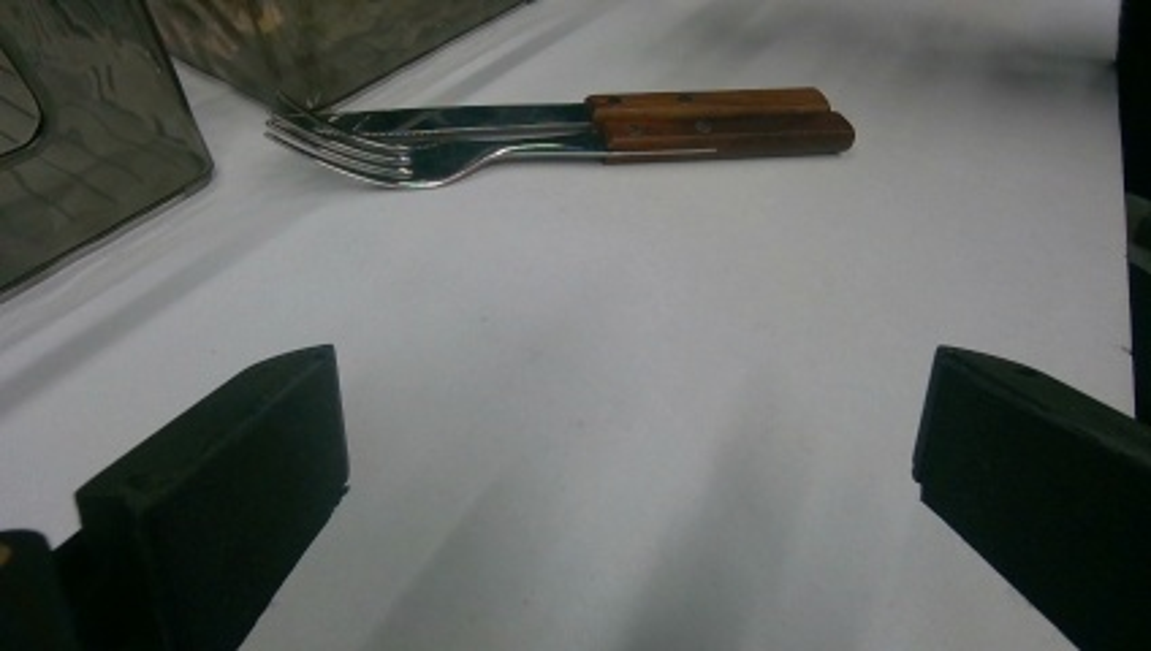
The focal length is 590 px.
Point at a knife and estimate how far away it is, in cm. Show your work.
Location: (506, 120)
Edges: (347, 131), (823, 96)
Size in pixels = √((823 - 347)² + (131 - 96)²) = 477 px
Real size ≈ 17.8 cm
Distance from the camera = focal length × real size / size in pixels = 590 × 17.8 / 477 = 22.0 cm
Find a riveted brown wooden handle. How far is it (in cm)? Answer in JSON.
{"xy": [772, 134], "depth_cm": 21.5}
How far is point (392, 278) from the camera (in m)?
0.167
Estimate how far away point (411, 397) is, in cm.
14.4
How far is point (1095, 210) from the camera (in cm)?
22.7
